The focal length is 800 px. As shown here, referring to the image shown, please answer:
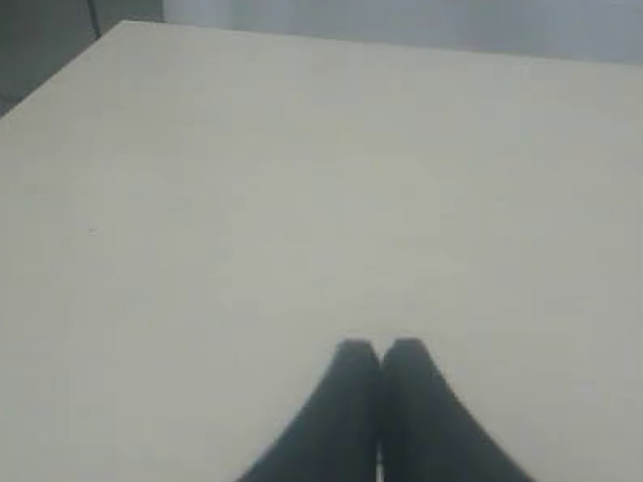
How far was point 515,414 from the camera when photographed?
0.342 meters

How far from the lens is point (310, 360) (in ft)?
1.231

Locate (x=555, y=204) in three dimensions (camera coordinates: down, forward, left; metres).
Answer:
(-0.022, 0.469, -0.140)

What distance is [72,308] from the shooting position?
0.412m

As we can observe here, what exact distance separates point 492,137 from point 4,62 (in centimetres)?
220.6

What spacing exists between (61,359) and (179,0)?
2.025ft

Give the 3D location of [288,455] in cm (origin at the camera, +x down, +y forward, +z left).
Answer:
(2.2, 8.4, 0.3)

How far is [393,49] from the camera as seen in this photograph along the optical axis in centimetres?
66.4

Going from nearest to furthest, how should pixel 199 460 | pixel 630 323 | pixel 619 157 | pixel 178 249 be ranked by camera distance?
pixel 199 460
pixel 630 323
pixel 178 249
pixel 619 157

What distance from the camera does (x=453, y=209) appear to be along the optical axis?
18.44 inches

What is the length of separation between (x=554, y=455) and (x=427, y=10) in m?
0.704

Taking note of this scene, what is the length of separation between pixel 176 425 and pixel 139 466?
0.075 ft

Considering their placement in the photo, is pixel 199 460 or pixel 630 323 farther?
pixel 630 323

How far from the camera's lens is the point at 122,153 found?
0.531 metres

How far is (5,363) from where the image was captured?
384mm

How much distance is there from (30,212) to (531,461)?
0.315 metres

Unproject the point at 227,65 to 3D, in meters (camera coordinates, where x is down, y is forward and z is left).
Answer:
(-0.139, 0.639, 0.075)

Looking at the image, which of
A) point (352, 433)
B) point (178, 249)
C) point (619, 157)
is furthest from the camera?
point (619, 157)

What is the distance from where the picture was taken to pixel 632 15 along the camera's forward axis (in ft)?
2.836

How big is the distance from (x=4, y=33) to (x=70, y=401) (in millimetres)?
2494

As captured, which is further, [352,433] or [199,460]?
[199,460]

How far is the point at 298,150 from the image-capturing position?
1.738 feet

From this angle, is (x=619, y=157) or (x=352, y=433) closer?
(x=352, y=433)
